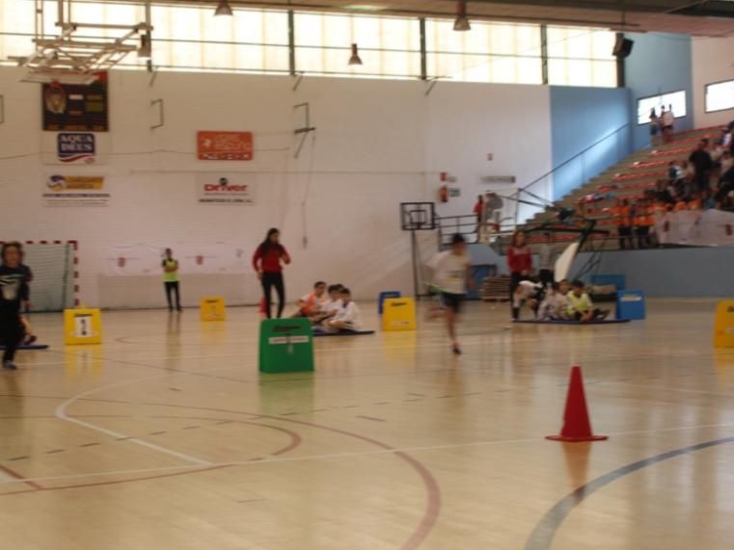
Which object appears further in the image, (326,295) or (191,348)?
(326,295)

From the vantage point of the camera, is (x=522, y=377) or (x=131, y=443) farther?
(x=522, y=377)

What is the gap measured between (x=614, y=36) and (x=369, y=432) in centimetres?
3765

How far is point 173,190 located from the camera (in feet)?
118

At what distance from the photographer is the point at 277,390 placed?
11.4 meters

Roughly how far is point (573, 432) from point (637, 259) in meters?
27.0

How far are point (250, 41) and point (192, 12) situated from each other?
2339mm

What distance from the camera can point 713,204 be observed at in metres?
31.6

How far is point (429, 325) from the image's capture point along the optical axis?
2329 cm

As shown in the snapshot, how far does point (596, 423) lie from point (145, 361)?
27.0ft

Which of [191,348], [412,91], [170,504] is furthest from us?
[412,91]

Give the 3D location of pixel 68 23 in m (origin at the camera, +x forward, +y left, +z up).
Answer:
(24.77, 6.70, 5.66)

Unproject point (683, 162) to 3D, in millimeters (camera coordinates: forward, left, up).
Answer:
(36500, -10364, 3697)

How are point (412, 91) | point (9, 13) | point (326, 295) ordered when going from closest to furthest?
point (326, 295) < point (9, 13) < point (412, 91)

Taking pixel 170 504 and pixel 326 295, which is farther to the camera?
pixel 326 295

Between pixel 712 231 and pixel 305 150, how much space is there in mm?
14011

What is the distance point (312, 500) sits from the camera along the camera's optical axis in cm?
606

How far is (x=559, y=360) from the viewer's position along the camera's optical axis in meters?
14.4

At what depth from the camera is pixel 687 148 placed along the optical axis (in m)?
39.0

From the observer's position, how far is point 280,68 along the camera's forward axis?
37701 millimetres

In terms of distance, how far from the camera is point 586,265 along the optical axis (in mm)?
35504

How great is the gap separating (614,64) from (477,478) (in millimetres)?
39856

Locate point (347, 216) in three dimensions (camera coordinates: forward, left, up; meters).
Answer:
(38.72, 0.68, 2.06)
